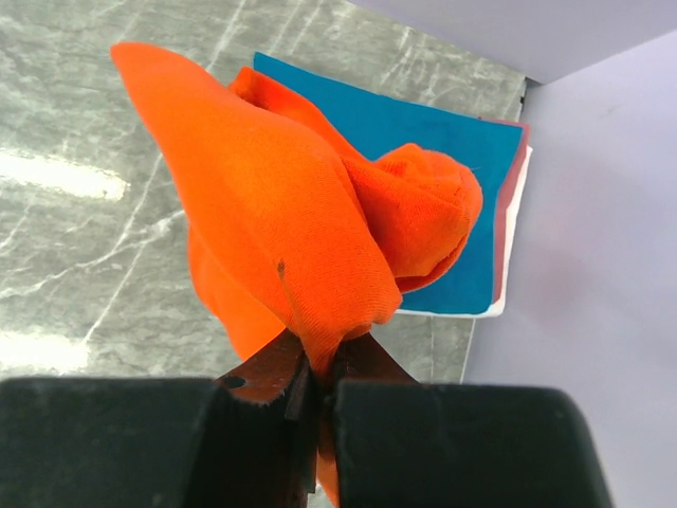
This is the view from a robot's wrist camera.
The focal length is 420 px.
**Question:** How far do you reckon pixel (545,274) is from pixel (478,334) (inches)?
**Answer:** 4.4 inches

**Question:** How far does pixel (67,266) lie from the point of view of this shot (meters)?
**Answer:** 0.374 meters

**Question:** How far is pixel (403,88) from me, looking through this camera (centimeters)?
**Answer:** 46.2 centimeters

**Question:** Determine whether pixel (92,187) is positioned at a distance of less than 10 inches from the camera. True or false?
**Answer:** false

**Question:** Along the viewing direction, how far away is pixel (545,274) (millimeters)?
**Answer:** 460 millimeters

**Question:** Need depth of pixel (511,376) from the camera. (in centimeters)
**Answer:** 47.5 centimeters

